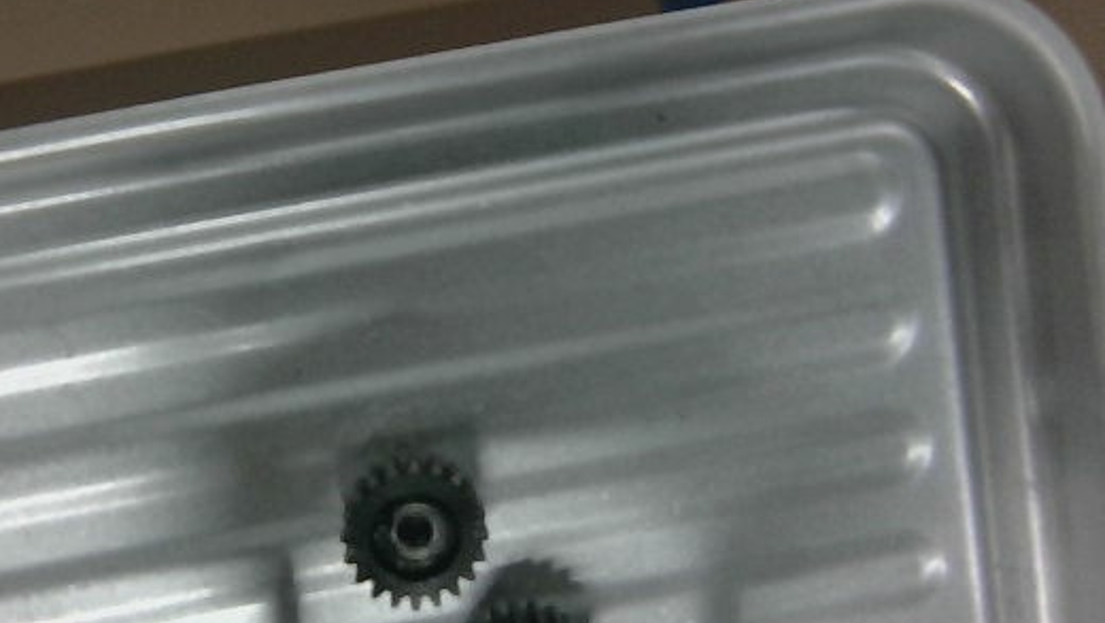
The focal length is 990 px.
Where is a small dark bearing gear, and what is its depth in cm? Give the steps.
Pixel: (413, 532)
Opposite edges: (345, 527), (483, 538)
Span in the image = √((483 - 345)² + (538 - 527)²) = 138 px
Physical span ≈ 2.0 cm
Depth = focal length · physical span / span in the image = 990 · 2.0 / 138 = 14.3 cm
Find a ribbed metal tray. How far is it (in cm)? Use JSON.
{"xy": [738, 275], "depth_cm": 15.1}
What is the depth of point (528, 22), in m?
0.148
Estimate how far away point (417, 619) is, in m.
0.154
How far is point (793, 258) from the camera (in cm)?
15.1
